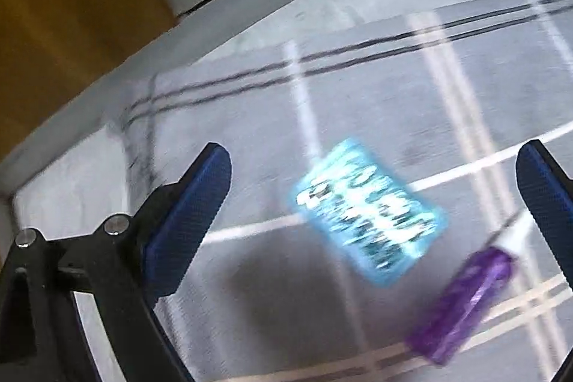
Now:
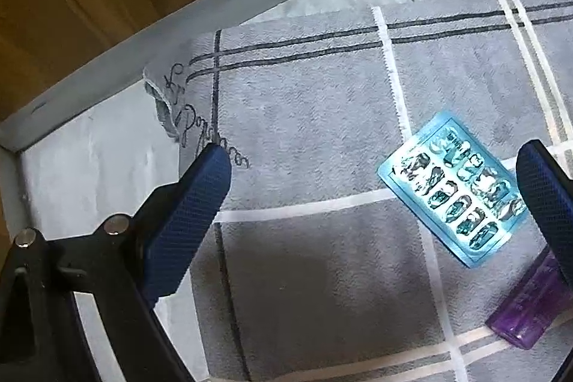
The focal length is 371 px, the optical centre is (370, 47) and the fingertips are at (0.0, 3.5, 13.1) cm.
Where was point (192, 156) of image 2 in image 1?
[136, 189]
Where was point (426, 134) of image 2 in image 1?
[332, 162]
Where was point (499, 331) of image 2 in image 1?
[416, 348]
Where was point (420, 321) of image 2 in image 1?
[335, 336]
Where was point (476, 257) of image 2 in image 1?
[385, 278]
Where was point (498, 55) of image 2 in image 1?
[409, 77]
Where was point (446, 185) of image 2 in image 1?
[351, 209]
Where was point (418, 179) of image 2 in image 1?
[325, 204]
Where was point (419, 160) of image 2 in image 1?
[326, 186]
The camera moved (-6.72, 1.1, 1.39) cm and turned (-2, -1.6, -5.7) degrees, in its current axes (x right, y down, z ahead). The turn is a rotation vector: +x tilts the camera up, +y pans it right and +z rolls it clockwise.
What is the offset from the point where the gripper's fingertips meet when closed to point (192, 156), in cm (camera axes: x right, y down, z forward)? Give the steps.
Match in image 1: (136, 189)
Lens distortion: too large to triangulate
Depth ≈ 23.0 cm
Right of the camera ≈ -12.4 cm
Down from the camera ≈ 7.6 cm
Offset = (right, down, depth) − fingertips = (-12.4, 7.6, 23.0) − (0.0, 3.5, 13.1) = (-12.4, 4.1, 9.9) cm
Is that point where the fingertips would close? no
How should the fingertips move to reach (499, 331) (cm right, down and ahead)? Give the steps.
Match in image 1: (416, 348)
Lens distortion: too large to triangulate
Depth ≈ 17.0 cm
Right of the camera ≈ 8.1 cm
Down from the camera ≈ 17.8 cm
Offset = (right, down, depth) − fingertips = (8.1, 17.8, 17.0) − (0.0, 3.5, 13.1) = (8.1, 14.3, 3.9) cm
Is that point where the fingertips would close? no
